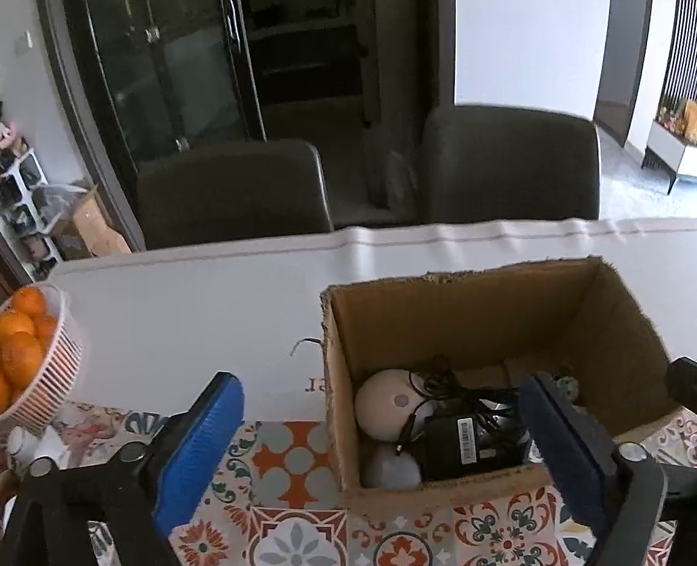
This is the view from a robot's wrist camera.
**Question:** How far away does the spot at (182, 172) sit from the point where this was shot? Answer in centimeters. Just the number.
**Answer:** 58.0

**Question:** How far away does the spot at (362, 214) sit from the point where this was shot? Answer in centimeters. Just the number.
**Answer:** 177.2

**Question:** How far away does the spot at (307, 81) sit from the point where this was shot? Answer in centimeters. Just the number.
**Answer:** 279.9

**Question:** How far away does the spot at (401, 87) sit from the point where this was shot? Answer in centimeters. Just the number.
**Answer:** 132.2

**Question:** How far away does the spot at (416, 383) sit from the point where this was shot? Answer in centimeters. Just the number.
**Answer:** 32.0

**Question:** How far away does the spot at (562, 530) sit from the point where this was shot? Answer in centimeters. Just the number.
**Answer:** 23.5

